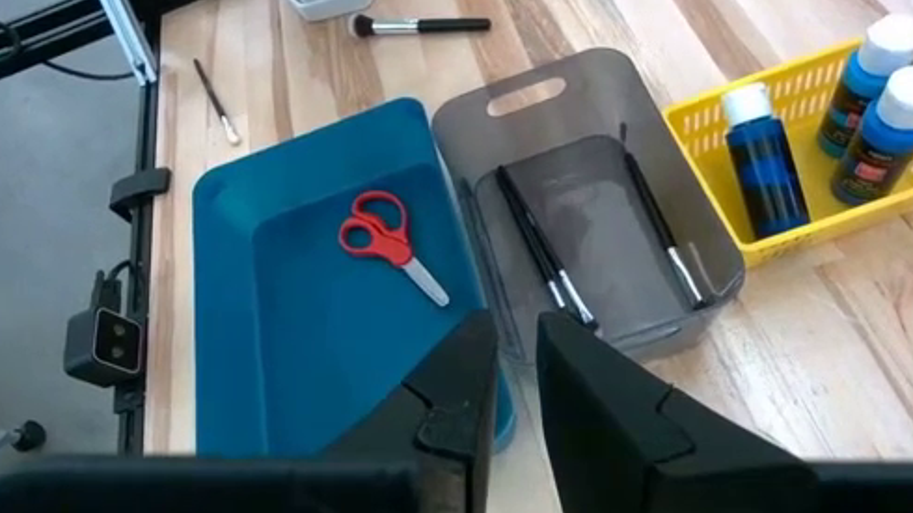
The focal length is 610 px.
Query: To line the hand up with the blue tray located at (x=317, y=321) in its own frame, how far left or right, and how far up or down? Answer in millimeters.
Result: 117 left, then 166 down
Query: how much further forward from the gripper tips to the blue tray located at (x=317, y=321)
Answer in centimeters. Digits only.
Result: 30.3
